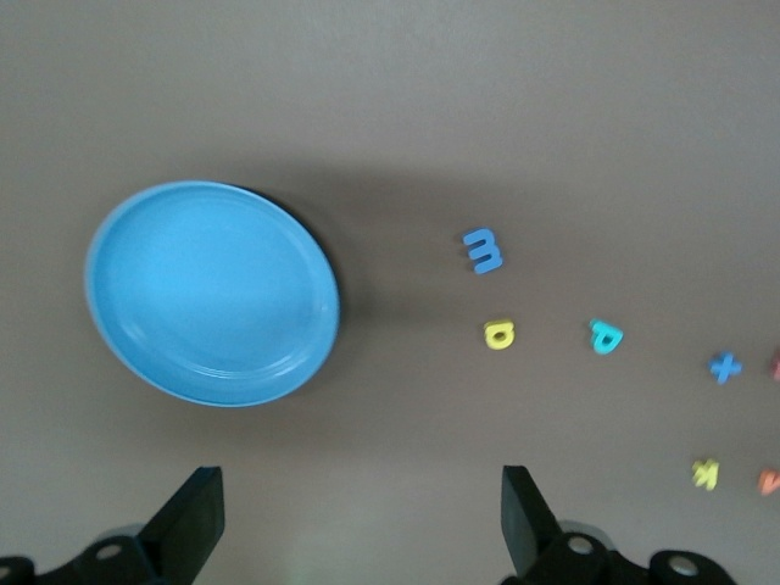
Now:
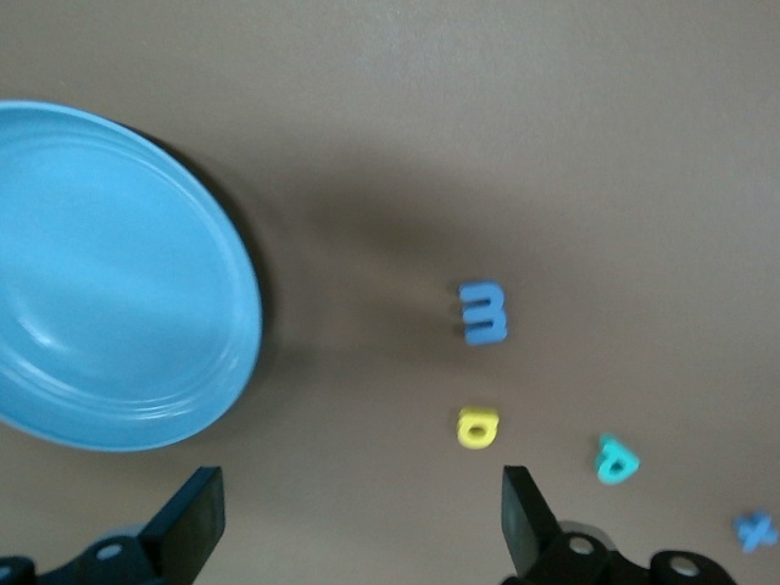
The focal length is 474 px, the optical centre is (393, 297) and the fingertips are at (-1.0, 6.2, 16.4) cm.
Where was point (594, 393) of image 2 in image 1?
[577, 289]
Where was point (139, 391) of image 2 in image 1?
[260, 362]
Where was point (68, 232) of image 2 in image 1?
[195, 264]
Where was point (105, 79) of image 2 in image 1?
[202, 157]
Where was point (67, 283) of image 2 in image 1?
[199, 299]
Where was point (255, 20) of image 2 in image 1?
[289, 95]
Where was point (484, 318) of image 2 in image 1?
[484, 254]
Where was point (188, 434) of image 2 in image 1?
[298, 384]
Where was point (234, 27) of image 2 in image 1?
[277, 103]
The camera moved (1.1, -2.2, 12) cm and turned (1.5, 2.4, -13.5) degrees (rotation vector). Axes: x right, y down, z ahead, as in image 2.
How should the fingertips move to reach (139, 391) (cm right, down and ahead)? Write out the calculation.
Same point in image 1: (260, 362)
Lens distortion: small
Corrected for the turn = (260, 362) rotated by (-1.5, -2.4, 13.5) degrees = (225, 340)
Disparity in x = 225 - 139 = 86 px
Pixels from centre = 225 - 393 = -168 px
Depth = (focal length * move right - pixels from centre * move ahead) / disparity = (474 * 1.1 - (-168) * 12) / 86 = (521.4 - (-2016)) / 86 = 2537.4 / 86 = 29.5 cm
Right of the camera ~ -16.0 cm
Down from the camera ~ 5.9 cm
Offset = (right, down, depth) - fingertips = (-16.0, 5.9, 29.5) - (-1.0, 6.2, 16.4) = (-15.0, -0.3, 13.1) cm
Between the fingers? no
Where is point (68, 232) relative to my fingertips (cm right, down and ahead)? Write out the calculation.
Same point in image 1: (195, 264)
Lens distortion: small
Corrected for the turn = (195, 264) rotated by (-1.5, -2.4, 13.5) degrees = (184, 228)
Disparity in x = 184 - 68 = 116 px
Pixels from centre = 184 - 393 = -209 px
Depth = (focal length * move right - pixels from centre * move ahead) / disparity = (474 * 1.1 - (-209) * 12) / 116 = (521.4 - (-2508)) / 116 = 3029.4 / 116 = 26.1 cm
Right of the camera ~ -18.1 cm
Down from the camera ~ -3.7 cm
Offset = (right, down, depth) - fingertips = (-18.1, -3.7, 26.1) - (-1.0, 6.2, 16.4) = (-17.1, -9.9, 9.7) cm
Between the fingers? no
